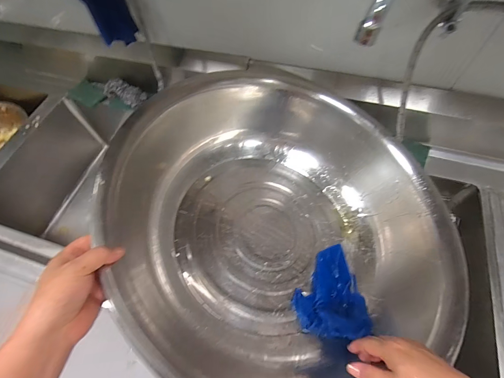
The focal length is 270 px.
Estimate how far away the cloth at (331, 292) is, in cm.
51.6
